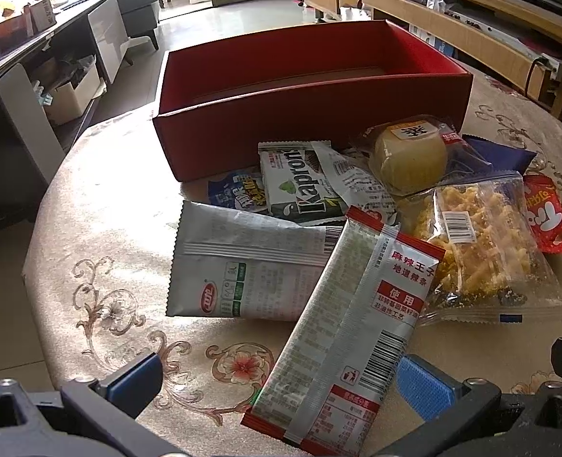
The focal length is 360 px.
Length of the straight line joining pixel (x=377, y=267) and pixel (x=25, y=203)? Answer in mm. Around 641mm.
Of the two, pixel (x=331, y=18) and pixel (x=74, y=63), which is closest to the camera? Pixel (x=74, y=63).
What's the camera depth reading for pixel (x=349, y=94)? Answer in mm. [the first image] Around 278mm.
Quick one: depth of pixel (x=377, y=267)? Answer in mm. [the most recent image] Around 187mm.
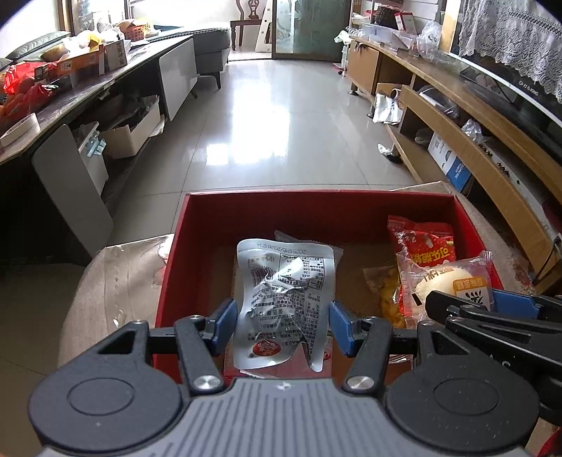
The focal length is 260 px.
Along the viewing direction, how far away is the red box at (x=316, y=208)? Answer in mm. Around 243mm.
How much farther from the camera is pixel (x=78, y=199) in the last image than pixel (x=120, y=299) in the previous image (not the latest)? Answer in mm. 139mm.
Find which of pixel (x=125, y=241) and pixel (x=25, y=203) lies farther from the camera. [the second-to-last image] Pixel (x=25, y=203).
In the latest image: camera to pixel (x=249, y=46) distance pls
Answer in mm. Around 2495mm.
